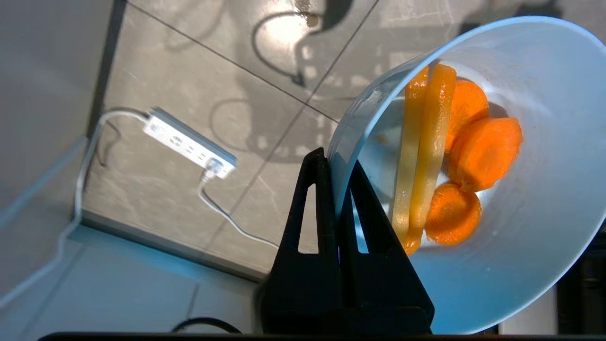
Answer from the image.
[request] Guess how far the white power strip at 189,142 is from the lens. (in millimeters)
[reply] 687 mm
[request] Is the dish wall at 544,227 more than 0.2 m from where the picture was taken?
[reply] no
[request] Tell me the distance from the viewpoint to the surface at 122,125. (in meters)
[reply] 0.694 m
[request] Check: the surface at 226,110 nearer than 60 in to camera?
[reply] yes
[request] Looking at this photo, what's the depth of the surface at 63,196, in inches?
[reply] 24.5 in
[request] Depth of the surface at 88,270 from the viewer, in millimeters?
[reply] 783 mm
